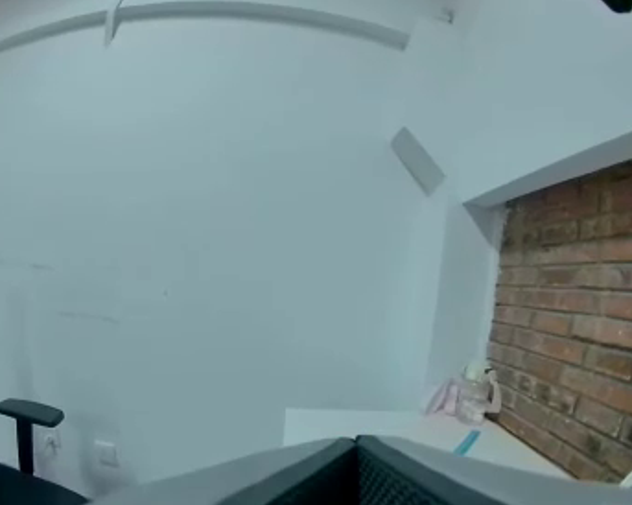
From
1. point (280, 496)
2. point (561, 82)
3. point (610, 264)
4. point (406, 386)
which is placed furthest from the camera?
point (406, 386)

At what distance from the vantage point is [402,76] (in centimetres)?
93.9

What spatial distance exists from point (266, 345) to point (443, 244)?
2.102 feet

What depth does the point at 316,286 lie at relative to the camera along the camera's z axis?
0.887 m

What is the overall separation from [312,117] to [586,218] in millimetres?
880

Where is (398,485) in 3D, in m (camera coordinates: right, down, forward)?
(0.023, 0.070, 0.063)

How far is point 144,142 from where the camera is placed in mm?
919

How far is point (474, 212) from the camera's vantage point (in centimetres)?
80.8

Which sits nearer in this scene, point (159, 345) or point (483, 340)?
point (483, 340)

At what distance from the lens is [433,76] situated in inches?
33.89

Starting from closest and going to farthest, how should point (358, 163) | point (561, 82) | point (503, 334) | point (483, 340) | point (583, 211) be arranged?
point (561, 82) → point (583, 211) → point (503, 334) → point (483, 340) → point (358, 163)

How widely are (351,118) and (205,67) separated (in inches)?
22.62

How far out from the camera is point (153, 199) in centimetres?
90.0

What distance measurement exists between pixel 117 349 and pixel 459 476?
1.099m

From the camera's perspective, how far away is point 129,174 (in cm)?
90.5

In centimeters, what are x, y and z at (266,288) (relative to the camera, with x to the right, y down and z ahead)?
(-15.9, 11.1, 88.1)

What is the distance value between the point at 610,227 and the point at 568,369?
333mm

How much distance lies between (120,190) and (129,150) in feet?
0.483

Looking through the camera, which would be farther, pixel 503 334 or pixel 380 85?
pixel 380 85

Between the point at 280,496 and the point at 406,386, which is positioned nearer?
the point at 280,496

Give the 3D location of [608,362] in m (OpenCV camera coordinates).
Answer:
(0.573, 0.192, 0.338)

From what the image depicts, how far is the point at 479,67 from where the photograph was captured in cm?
77.1

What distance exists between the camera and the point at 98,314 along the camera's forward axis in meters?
0.847
